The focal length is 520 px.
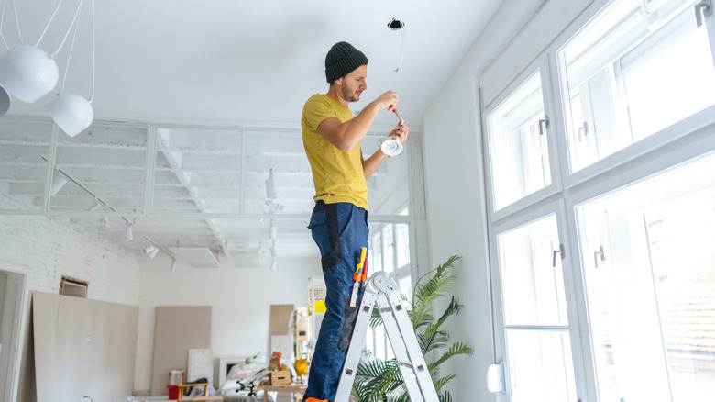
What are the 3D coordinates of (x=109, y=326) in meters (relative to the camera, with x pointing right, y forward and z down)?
(-4.51, 9.46, 2.28)

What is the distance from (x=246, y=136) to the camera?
4383mm

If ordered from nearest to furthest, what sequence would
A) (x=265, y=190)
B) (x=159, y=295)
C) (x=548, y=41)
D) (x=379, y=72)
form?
(x=548, y=41)
(x=379, y=72)
(x=265, y=190)
(x=159, y=295)

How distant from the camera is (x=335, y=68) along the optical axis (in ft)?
8.10

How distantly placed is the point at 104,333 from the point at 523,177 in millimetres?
8665

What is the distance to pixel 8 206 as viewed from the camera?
568 centimetres

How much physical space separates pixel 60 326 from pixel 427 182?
19.5 ft

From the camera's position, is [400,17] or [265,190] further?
[265,190]

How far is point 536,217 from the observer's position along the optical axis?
8.21 ft

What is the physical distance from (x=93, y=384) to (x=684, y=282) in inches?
359

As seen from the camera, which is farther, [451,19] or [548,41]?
[451,19]

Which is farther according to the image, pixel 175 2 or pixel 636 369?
pixel 175 2

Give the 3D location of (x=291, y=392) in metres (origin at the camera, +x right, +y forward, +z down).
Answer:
(-0.91, 7.09, 2.60)

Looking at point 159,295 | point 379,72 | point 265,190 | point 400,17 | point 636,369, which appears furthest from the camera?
point 159,295

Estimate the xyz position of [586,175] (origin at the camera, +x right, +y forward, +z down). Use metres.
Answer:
(0.92, 2.10, -0.10)

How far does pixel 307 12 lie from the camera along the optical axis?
9.38ft

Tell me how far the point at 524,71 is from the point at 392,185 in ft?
6.58

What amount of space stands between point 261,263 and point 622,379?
34.9ft

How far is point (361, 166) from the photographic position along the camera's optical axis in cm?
239

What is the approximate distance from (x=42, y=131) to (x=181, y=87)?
1391 millimetres

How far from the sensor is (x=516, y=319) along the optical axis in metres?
2.74

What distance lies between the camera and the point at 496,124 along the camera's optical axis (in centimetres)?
304

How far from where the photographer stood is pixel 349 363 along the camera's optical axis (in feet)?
6.25
